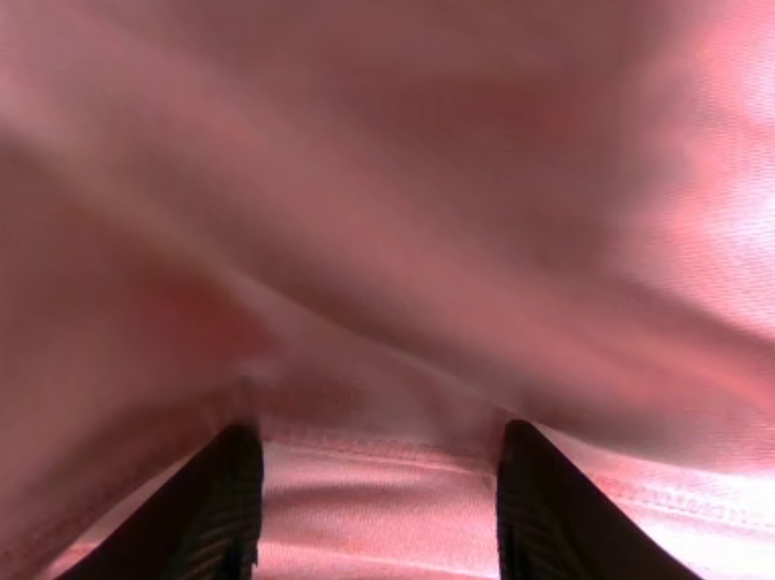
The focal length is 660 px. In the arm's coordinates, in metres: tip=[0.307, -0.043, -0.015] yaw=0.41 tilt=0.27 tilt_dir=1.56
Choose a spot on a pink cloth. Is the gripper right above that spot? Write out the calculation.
Pink cloth: pixel (380, 151)
Where the gripper would land: (357, 451)
Error right in the picture ≈ 0.003 m
Error up in the picture ≈ 0.044 m
Picture right, in the arm's axes = (cos(yaw), sin(yaw)) = (cos(0.41), sin(0.41)) = (0.917, 0.399)
Picture up, in the arm's axes = (-sin(yaw), cos(yaw)) = (-0.399, 0.917)
Move = error right × picture right + error up × picture up = 0.003 × (0.917, 0.399) + 0.044 × (-0.399, 0.917) = (-0.015, 0.042) m
New position = tip + move = (0.307, -0.043) + (-0.015, 0.042) = (0.292, -0.001) m
Distance to move = √((-0.015)² + 0.042²) = 0.045 m
Lined up (within 0.02 m)? 0.045 ≥ 0.02, so no
